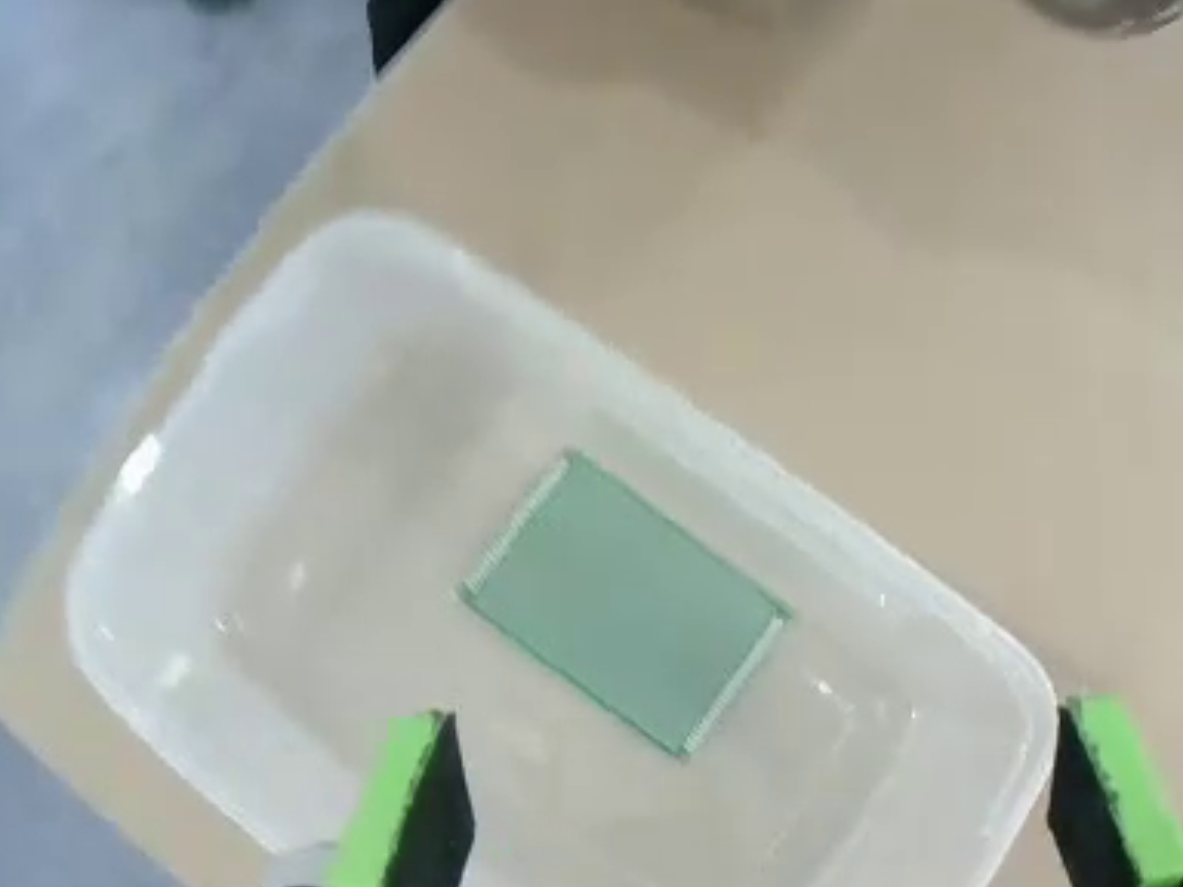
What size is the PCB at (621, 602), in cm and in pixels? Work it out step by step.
Real size ≈ 11.6 cm
Opposite edges: (516, 524), (737, 687)
Size in pixels = √((737 − 516)² + (687 − 524)²) = 275 px
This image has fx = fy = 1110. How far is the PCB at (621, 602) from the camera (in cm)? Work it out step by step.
Depth = focal length × real size ÷ size in pixels = 1110 × 11.6 ÷ 275 = 46.8 cm
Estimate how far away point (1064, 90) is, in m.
0.536
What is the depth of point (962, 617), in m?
0.379
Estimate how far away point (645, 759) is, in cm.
45.1
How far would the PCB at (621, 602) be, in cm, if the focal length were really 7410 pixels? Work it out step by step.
Depth = focal length × real size ÷ size in pixels = 7410 × 11.6 ÷ 275 = 312.6 cm
